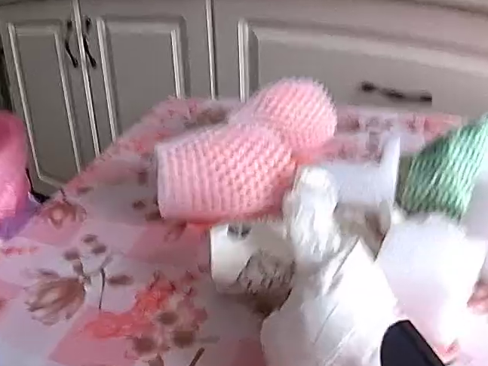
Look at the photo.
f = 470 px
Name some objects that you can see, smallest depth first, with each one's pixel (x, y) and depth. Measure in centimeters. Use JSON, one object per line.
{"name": "white foam block", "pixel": [431, 265], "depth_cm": 25.4}
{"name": "white foam block", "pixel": [369, 186], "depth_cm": 34.3}

